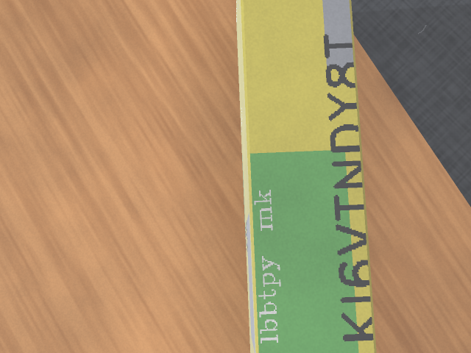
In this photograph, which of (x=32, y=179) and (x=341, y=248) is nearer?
(x=341, y=248)

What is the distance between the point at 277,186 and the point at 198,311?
4.15 inches

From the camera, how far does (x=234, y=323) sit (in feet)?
0.86

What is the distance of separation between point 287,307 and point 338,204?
0.03 meters

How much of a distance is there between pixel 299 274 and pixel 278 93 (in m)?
0.06

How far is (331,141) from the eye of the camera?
180 millimetres

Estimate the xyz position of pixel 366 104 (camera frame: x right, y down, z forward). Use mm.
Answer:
(60, -33, 276)

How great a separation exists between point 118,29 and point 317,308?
0.17 m

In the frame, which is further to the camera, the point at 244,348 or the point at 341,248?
the point at 244,348

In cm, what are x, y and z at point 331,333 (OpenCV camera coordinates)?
(2.8, 4.5, 17.2)

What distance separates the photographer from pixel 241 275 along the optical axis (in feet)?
0.87

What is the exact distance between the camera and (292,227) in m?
0.18

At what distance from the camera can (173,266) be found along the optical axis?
10.46 inches

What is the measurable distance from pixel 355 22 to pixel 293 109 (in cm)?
12.1

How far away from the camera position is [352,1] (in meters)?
0.28

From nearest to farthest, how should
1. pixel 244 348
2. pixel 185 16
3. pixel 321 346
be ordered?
pixel 321 346, pixel 244 348, pixel 185 16

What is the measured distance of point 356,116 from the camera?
0.595 ft

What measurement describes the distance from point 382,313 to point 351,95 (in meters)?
0.12

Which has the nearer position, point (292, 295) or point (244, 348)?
point (292, 295)

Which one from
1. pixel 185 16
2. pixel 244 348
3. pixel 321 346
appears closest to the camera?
pixel 321 346

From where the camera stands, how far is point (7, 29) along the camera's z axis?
28.2cm

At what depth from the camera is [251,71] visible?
0.18 meters

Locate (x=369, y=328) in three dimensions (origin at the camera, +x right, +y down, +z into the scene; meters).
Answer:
(0.039, 0.044, 0.172)
